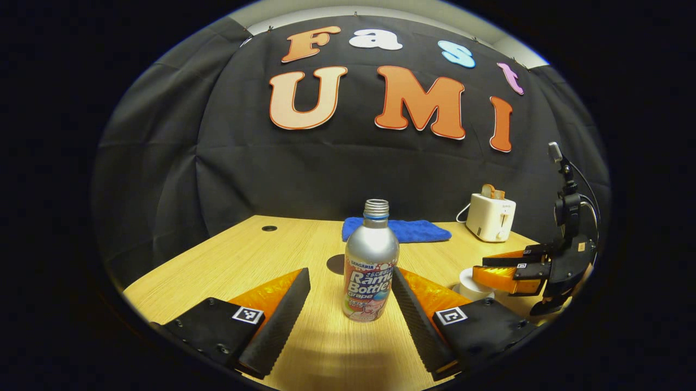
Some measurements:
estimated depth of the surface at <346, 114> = 51.7 centimeters
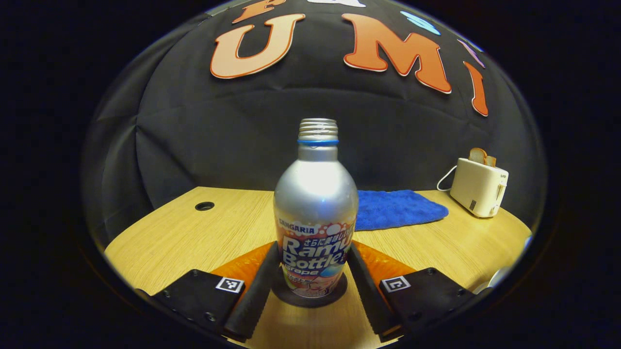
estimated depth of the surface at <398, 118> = 31.0 centimeters
